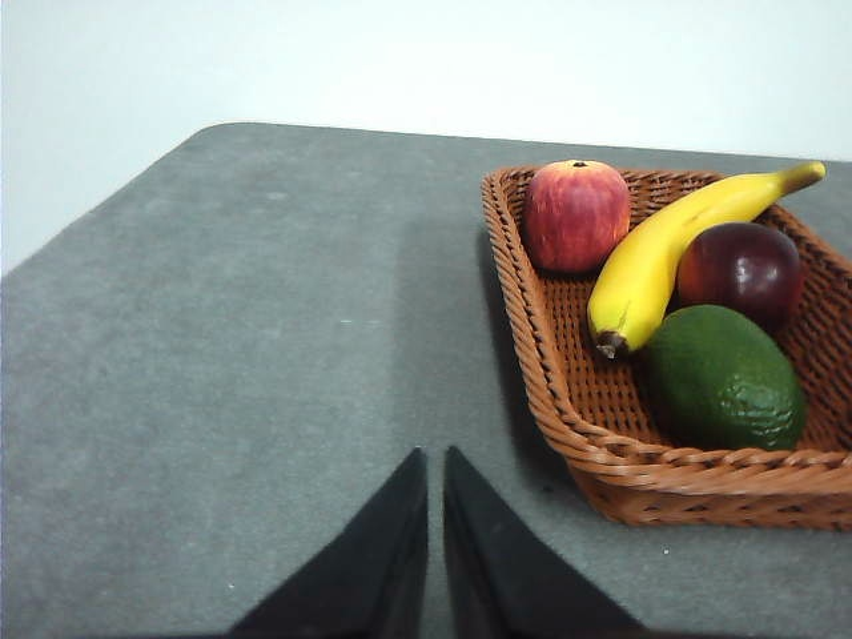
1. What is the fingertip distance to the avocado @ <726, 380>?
17.4 centimeters
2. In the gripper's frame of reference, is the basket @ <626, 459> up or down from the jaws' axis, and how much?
down: 4.5 centimeters
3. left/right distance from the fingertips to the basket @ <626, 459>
right: 6.3 centimeters
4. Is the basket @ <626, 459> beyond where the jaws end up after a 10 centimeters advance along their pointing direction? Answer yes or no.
no
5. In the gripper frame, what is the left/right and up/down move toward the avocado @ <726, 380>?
right: 11.9 centimeters, down: 4.0 centimeters
